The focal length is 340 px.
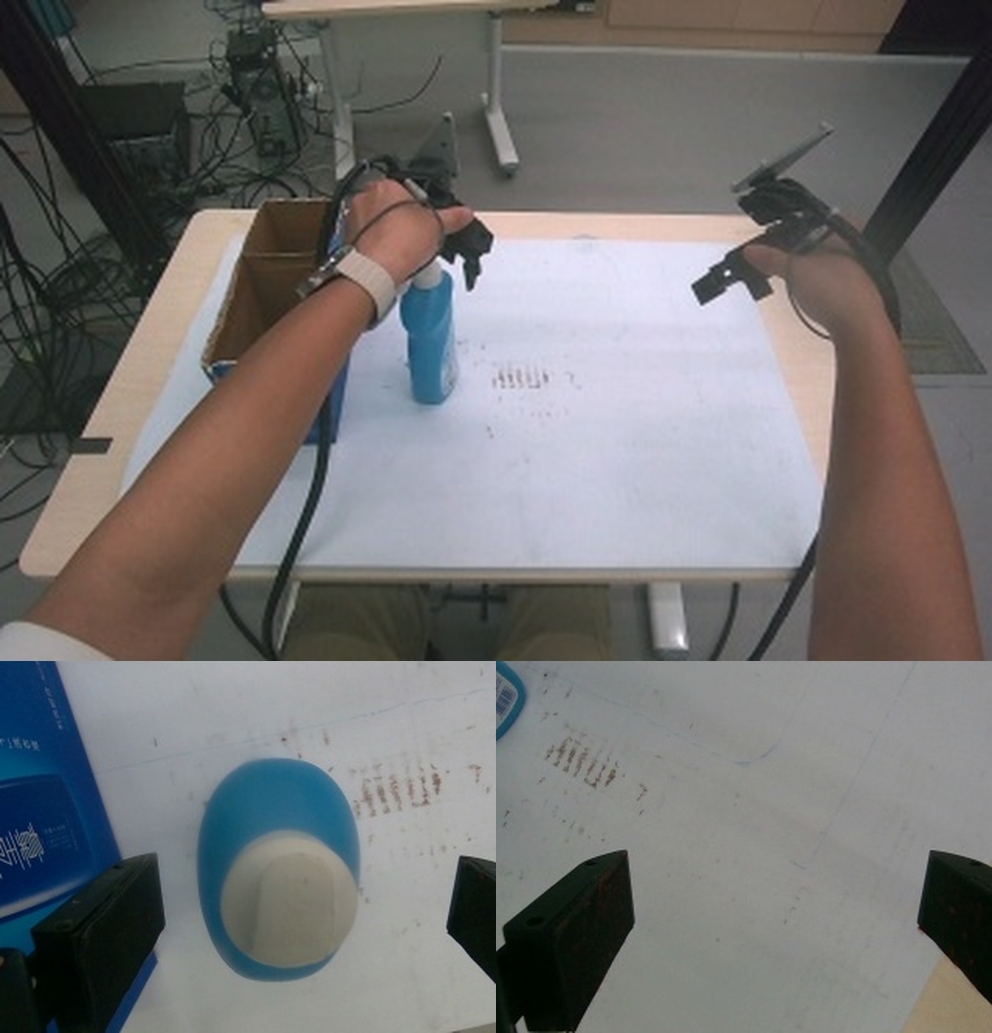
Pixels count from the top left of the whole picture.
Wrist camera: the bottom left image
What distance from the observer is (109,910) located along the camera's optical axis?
0.073 meters

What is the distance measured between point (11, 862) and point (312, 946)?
0.458 feet

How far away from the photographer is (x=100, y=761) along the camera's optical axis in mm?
245

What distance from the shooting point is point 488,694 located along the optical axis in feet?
0.758

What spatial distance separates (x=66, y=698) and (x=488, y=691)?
0.972ft

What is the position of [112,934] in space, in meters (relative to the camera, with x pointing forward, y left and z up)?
(0.074, 0.029, -0.019)

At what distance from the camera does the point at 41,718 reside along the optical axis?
19.8cm

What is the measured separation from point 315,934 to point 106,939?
44 mm

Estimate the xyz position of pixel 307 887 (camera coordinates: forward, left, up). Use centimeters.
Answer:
(6.4, -1.1, -0.8)

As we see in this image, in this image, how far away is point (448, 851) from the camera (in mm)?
257

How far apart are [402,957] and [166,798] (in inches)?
9.15

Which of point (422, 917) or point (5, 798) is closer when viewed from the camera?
point (5, 798)

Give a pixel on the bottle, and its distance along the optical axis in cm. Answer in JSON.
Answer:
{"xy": [276, 871], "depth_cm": 6.3}

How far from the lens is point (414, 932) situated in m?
0.272

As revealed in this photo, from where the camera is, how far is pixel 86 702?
0.236m

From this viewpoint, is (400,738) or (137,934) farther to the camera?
(400,738)

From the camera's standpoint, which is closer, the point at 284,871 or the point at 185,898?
the point at 284,871

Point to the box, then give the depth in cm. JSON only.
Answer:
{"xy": [13, 793], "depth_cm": 16.1}

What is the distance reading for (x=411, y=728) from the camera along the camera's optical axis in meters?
0.237
